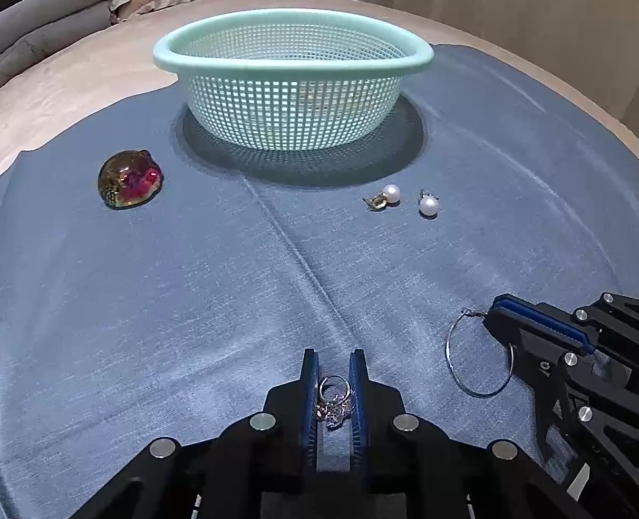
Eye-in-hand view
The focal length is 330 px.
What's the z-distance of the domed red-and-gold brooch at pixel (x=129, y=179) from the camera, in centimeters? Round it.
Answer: around 17 cm
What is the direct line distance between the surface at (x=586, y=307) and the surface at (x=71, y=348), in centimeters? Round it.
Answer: around 26 cm
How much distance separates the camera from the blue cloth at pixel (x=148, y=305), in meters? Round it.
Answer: around 0.14 m
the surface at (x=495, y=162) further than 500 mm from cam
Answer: no
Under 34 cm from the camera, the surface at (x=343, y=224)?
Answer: yes
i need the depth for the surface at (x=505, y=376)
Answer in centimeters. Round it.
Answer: around 13 cm
